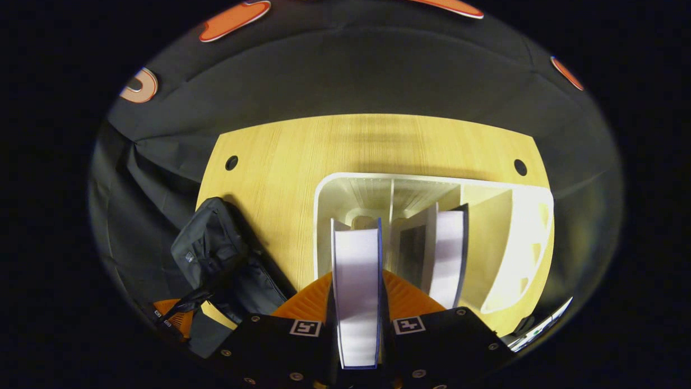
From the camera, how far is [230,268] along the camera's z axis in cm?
27.7

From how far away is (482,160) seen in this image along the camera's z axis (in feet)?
1.110

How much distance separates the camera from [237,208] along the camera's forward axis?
403 mm

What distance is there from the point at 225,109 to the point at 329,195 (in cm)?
41.3

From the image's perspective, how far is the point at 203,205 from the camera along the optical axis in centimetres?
35.2

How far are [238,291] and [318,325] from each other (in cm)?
39.6

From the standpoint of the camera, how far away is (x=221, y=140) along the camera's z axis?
51.0cm

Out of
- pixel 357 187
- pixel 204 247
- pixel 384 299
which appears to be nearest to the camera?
pixel 384 299

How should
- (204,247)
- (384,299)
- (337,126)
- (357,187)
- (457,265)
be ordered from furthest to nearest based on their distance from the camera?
(337,126), (204,247), (357,187), (457,265), (384,299)

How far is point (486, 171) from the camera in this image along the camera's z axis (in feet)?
1.080

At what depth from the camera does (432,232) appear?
13.3 cm

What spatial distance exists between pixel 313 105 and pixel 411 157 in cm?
26.7

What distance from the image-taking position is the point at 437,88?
0.262 meters

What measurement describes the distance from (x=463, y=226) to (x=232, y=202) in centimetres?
50.4

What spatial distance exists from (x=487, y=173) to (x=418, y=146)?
18.9 centimetres

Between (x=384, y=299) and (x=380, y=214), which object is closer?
(x=384, y=299)

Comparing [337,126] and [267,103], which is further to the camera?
[337,126]

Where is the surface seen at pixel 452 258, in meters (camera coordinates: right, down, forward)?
(0.088, 0.059, 0.120)

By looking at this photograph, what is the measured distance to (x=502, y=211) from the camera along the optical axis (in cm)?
17.1

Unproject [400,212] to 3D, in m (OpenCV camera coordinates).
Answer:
(0.104, 0.038, 0.323)

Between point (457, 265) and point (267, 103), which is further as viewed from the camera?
point (267, 103)

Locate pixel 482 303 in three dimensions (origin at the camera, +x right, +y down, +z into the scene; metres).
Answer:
(0.193, 0.173, 0.148)

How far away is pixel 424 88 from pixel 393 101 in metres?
0.088
